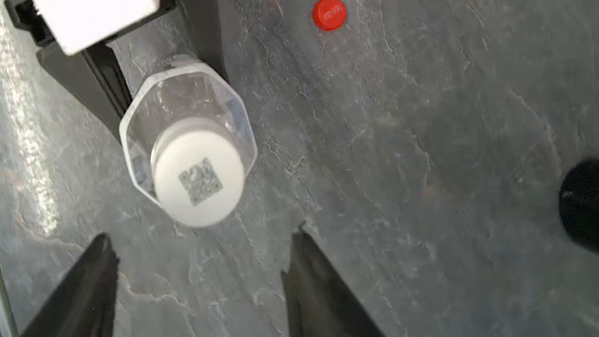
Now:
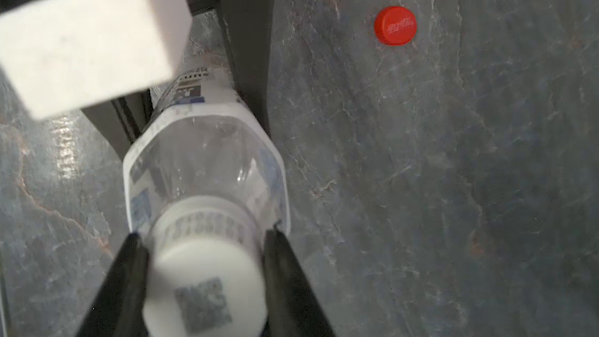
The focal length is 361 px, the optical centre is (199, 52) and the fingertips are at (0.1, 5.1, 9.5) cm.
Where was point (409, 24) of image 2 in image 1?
[340, 10]
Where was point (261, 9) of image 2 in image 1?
out of view
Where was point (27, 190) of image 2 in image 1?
[25, 225]
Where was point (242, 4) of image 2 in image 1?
out of view
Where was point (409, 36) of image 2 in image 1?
[342, 20]
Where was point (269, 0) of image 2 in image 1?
out of view
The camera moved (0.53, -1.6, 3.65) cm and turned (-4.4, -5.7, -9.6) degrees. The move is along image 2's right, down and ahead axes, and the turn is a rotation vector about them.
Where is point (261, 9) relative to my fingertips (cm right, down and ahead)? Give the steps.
Match in image 1: out of view, so can't triangulate
Depth ≈ 13.4 cm
Right of the camera = (x - centre x) · depth / focal length = (261 - 199) · 13.4 / 361 = 2.3 cm
Down from the camera = (y - centre y) · depth / focal length = (9 - 52) · 13.4 / 361 = -1.6 cm
Offset = (right, down, depth) - fingertips = (2.3, -1.6, 13.4) - (0.1, 5.1, 9.5) = (2.2, -6.7, 3.9) cm
If I closed now, would that point be between the fingertips? no
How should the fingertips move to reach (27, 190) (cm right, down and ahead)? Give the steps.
Match in image 1: (25, 225)
Lens distortion: small, but non-square pixels can throw off triangulation
Depth ≈ 29.5 cm
Right of the camera ≈ -14.1 cm
Down from the camera ≈ 10.6 cm
Offset = (right, down, depth) - fingertips = (-14.1, 10.6, 29.5) - (0.1, 5.1, 9.5) = (-14.2, 5.5, 20.0) cm
If I closed now, would that point be between the fingertips? no
